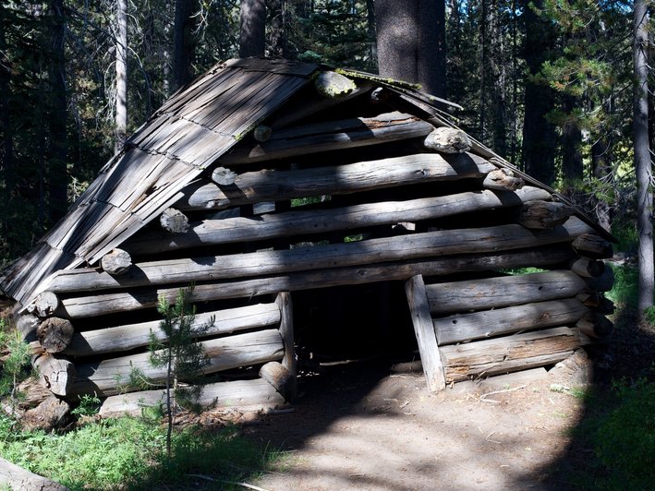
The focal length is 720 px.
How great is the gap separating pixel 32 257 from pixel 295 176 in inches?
140

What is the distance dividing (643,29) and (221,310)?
7402 millimetres

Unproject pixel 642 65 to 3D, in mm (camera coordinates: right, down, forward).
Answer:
(4633, -2657, 10577)

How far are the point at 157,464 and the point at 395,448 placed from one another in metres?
2.20

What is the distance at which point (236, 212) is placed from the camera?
1096 cm

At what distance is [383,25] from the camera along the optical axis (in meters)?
10.4

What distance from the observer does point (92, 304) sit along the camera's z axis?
6922mm

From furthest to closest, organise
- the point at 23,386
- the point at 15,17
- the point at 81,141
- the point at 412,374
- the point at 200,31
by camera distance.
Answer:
the point at 200,31 → the point at 81,141 → the point at 15,17 → the point at 412,374 → the point at 23,386

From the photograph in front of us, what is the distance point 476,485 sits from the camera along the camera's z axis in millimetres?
5933

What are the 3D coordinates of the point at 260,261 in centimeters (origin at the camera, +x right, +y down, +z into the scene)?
(-70, 17, 760)

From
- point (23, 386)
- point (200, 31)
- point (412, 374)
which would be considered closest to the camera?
point (23, 386)

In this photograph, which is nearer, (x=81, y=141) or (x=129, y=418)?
(x=129, y=418)

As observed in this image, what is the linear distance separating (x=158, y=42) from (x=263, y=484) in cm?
1972

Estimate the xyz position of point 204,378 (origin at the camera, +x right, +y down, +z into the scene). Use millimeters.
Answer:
(-1035, 1125, 6086)

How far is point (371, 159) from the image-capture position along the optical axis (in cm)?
908

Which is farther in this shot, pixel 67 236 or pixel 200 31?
pixel 200 31

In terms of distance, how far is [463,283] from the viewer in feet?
27.2

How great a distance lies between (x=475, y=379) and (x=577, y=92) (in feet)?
17.5

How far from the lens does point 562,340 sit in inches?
334

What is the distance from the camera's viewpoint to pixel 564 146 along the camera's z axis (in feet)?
52.1

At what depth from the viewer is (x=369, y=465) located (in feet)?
20.6

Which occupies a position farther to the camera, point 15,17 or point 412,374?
point 15,17

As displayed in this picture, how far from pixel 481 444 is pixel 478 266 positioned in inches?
91.1
